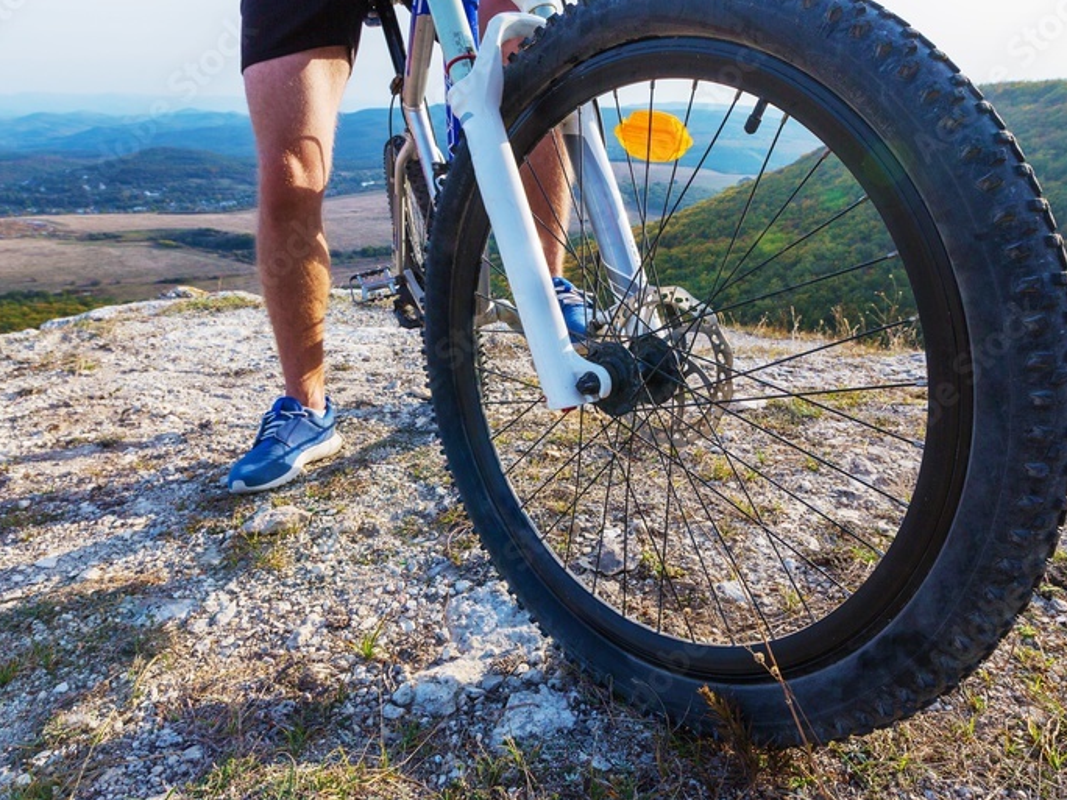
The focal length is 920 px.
What gripper opening do I need for the blue sneaker at (286, 446) in inches? 3.7 inches
Checking: how far is the blue sneaker at (286, 446) from my camera right now in inches? 52.6 inches
